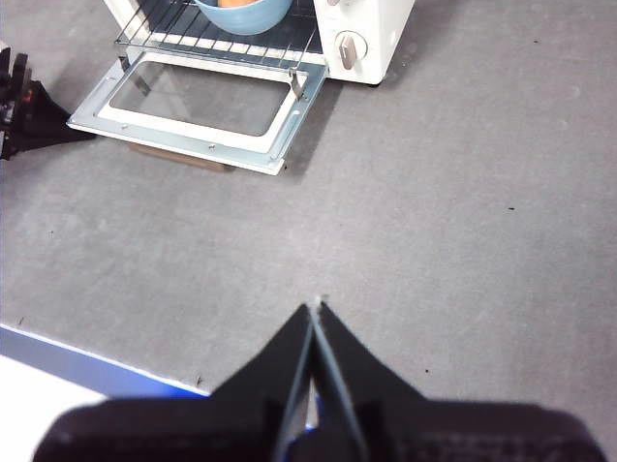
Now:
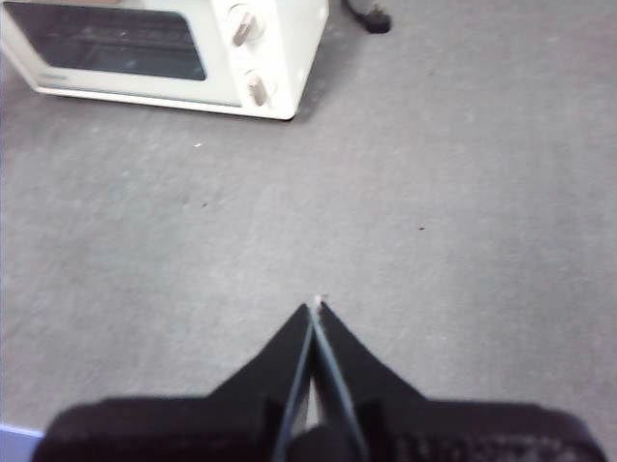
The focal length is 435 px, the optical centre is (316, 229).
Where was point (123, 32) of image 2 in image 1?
out of view
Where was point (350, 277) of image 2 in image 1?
[428, 252]
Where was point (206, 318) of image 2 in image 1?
[282, 277]
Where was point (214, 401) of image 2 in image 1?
on the gripper
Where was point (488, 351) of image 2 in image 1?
[574, 343]
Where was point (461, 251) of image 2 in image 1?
[553, 236]
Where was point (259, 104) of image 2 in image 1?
[347, 67]
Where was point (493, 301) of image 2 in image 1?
[585, 292]
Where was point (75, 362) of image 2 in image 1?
[160, 305]
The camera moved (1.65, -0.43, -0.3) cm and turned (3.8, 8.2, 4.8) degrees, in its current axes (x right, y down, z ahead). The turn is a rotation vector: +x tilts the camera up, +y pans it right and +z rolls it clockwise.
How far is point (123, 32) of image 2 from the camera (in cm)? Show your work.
Match in image 1: out of view, so can't triangulate
Depth by eye: about 48.3 cm
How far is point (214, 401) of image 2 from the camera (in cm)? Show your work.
Match in image 1: it moves with the camera, so can't triangulate
Depth by eye: about 5.8 cm
